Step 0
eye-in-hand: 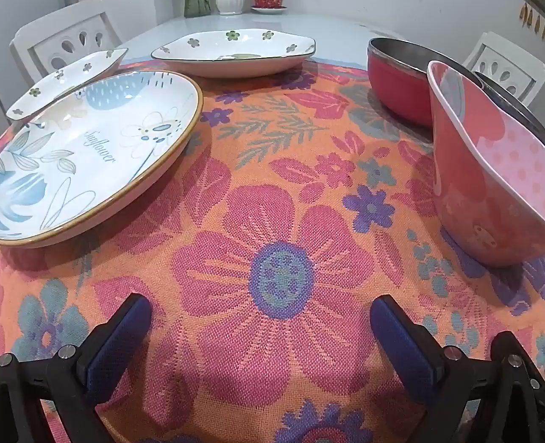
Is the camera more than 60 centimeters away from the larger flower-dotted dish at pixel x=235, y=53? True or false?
False.
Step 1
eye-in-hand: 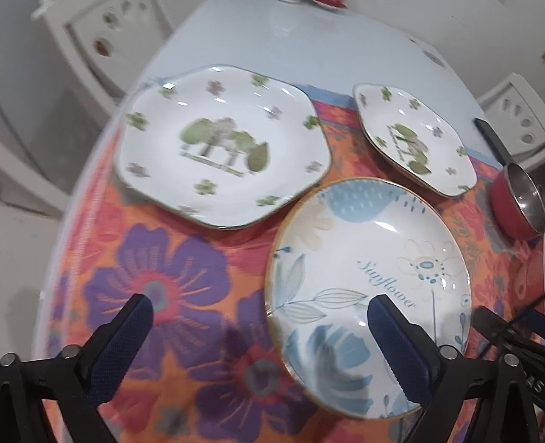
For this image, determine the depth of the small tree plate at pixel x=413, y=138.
30.8 centimeters.
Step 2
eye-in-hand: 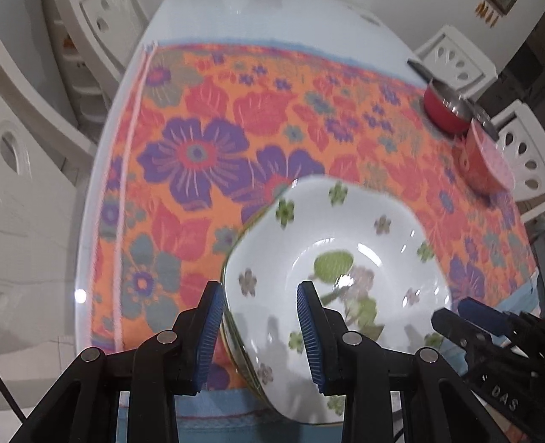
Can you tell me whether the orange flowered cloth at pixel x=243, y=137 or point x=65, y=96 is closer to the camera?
The orange flowered cloth at pixel x=243, y=137.
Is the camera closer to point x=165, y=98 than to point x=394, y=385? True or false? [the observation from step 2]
False.
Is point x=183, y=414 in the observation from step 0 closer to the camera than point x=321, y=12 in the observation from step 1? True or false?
True.
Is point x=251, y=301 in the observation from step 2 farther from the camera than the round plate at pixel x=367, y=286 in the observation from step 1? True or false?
False.
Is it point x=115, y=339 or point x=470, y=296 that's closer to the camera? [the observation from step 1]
Point x=115, y=339.
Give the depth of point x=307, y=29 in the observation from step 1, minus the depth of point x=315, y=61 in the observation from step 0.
15.1 centimeters.
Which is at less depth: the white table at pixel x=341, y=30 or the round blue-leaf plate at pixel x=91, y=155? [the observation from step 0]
The round blue-leaf plate.
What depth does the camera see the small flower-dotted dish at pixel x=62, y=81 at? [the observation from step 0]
26.2 centimeters.
